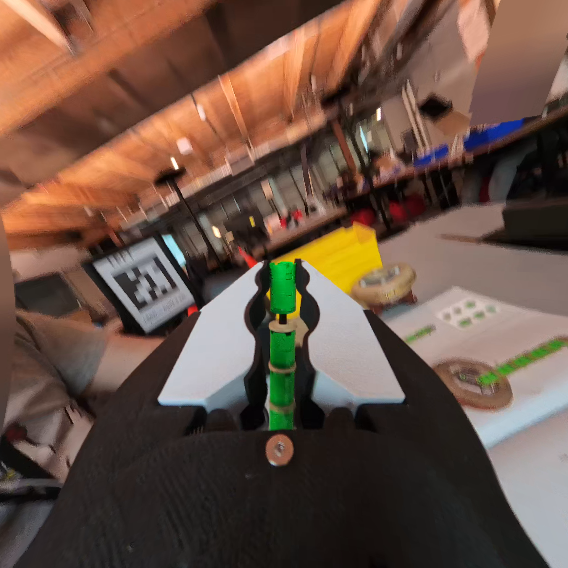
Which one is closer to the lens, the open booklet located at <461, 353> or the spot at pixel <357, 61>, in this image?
The open booklet located at <461, 353>, it seems.
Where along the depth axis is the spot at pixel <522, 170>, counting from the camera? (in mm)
Depth: 2120 mm.
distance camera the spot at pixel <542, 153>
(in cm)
It's roughly 167.7 cm from the lens.
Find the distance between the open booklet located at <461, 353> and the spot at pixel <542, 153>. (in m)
My estimate is 2.388 m.
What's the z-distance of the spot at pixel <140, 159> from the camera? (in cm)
Roughly 475.7 cm from the viewpoint.
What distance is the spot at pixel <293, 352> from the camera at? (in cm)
It's roughly 14.2 cm from the lens.
